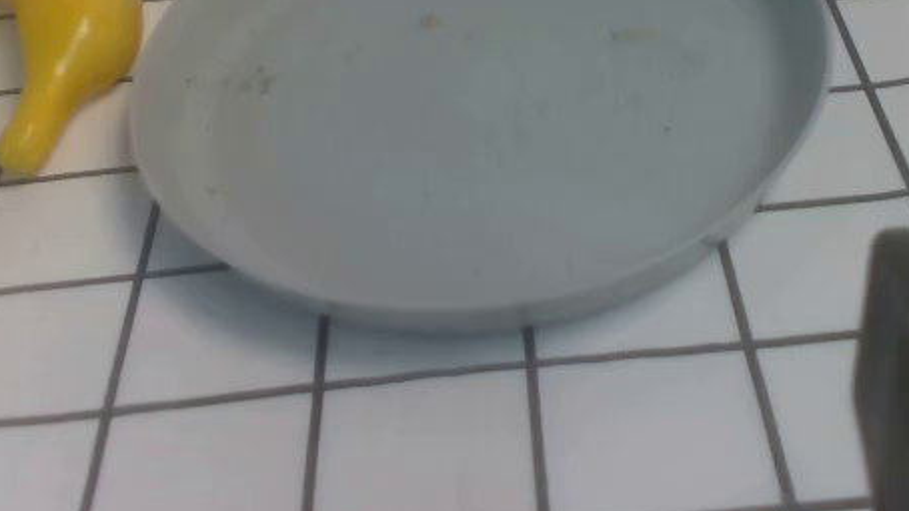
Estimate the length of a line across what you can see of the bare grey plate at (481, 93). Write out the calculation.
True span ≈ 18.4 cm
Edge pixels: (131, 125), (828, 62)
Apparent span = √((828 - 131)² + (125 - 62)²) = 700 px
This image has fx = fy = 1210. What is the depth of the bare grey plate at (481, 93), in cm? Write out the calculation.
Distance from the camera = focal length · true span / apparent span = 1210 · 18.4 / 700 = 31.8 cm
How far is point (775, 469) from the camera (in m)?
0.249
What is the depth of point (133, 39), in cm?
35.8
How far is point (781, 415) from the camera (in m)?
0.258
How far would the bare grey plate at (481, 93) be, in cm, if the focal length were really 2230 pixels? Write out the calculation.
Distance from the camera = focal length · true span / apparent span = 2230 · 18.4 / 700 = 58.6 cm
